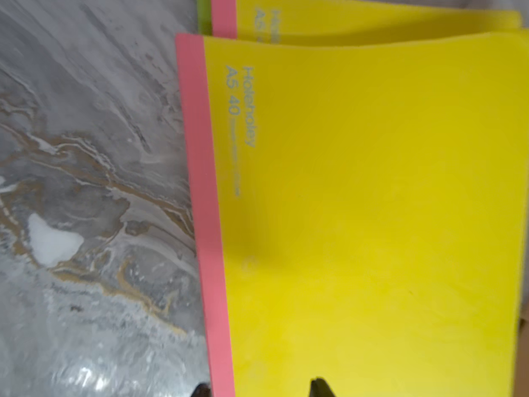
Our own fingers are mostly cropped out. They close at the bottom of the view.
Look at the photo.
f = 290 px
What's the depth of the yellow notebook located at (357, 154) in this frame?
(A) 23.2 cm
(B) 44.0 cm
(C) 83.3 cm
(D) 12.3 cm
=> D
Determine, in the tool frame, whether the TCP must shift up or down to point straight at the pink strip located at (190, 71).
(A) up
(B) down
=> A
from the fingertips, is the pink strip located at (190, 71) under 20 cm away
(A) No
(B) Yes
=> B
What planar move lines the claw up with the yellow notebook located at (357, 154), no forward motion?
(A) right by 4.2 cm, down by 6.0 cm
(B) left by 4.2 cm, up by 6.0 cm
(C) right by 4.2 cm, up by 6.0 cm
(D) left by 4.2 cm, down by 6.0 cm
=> C
